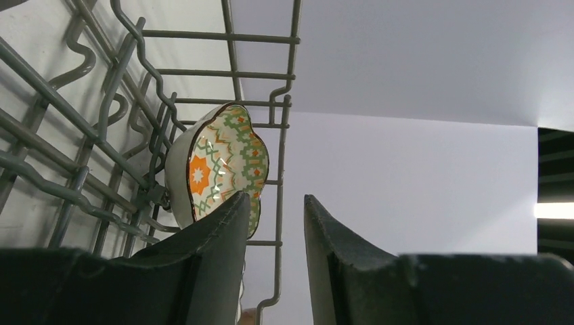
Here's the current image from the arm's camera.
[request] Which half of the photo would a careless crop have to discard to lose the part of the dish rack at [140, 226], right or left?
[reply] left
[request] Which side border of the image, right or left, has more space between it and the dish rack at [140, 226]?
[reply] right
